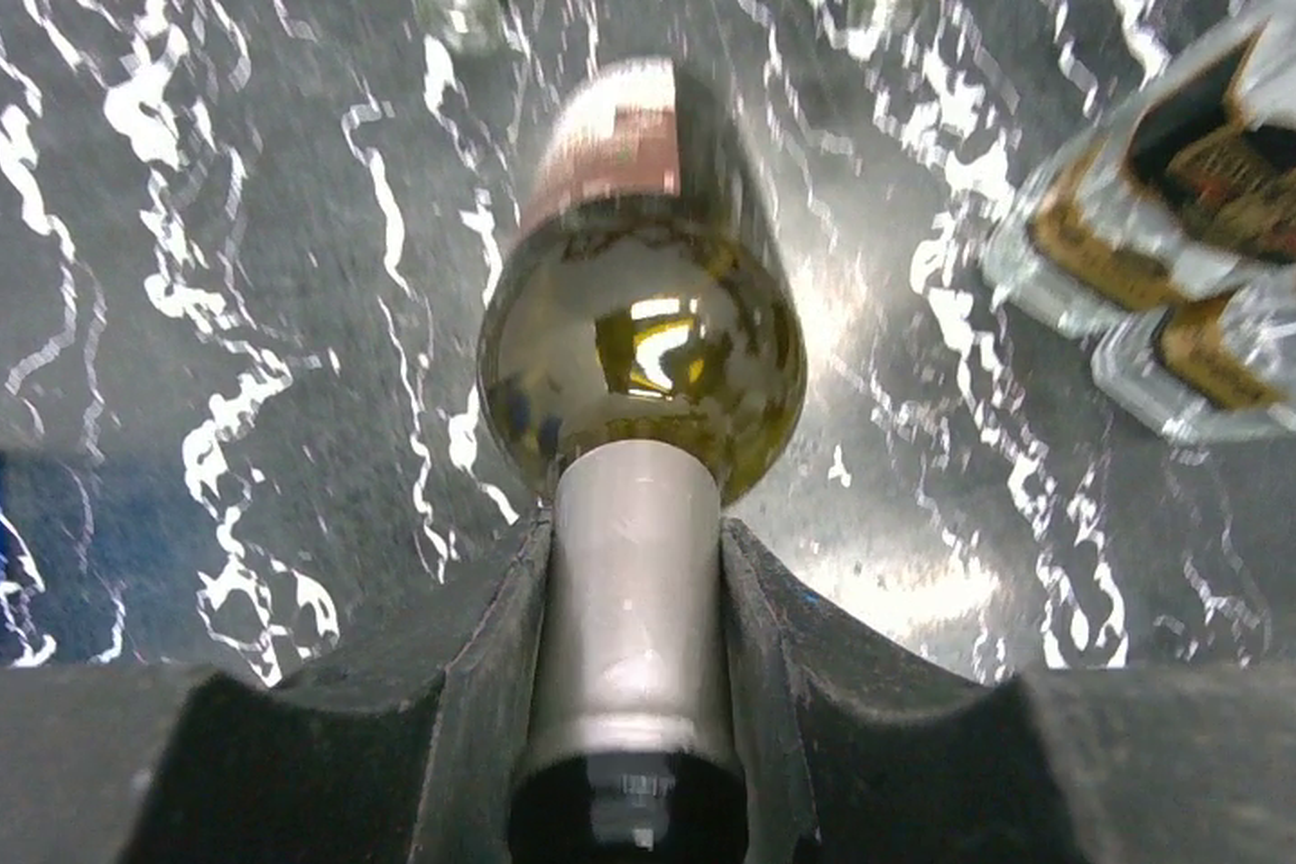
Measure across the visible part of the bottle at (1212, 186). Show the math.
Real span ≈ 7.5 cm
Opposite edges: (1189, 49), (1229, 283)
Span in pixels = √((1229 - 1189)² + (283 - 49)²) = 237 px
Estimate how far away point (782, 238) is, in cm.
34.2
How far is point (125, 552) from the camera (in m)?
0.315
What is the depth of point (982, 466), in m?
0.340
